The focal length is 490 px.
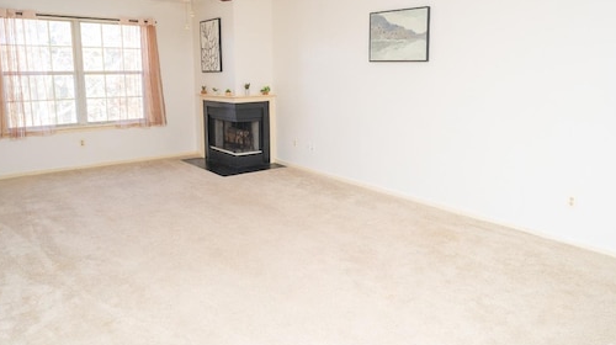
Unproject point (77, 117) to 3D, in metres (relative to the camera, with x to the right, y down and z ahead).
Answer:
(-3.15, -0.75, 6.87)

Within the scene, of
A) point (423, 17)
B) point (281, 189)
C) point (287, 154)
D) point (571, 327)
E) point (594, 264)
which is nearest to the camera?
point (571, 327)

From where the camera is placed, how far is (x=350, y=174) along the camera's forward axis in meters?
5.99

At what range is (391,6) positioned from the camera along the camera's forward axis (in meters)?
5.08

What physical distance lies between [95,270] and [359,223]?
215 cm

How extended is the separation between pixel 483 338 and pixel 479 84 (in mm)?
2538

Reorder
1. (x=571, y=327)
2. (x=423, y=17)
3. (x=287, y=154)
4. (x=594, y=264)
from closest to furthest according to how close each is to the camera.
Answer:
1. (x=571, y=327)
2. (x=594, y=264)
3. (x=423, y=17)
4. (x=287, y=154)

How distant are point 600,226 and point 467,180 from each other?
124 cm

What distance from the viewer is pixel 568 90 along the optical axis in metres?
3.68

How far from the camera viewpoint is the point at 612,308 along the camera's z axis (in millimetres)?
2779

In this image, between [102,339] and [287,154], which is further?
[287,154]

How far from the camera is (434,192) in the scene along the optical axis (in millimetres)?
4944

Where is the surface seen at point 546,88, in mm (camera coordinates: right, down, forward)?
(1926, -682, 3825)

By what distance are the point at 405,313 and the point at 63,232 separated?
3.07 m

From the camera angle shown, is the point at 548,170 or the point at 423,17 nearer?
the point at 548,170

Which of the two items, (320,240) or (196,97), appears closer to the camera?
(320,240)

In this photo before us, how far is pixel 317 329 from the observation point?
2.66m

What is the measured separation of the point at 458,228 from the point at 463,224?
0.13 m

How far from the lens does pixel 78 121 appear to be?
22.6 feet

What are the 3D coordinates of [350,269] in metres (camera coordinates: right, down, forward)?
(0.30, 0.68, 3.42)

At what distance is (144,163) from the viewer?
729cm

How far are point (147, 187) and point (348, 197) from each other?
2.36 meters

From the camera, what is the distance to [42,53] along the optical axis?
21.2 feet
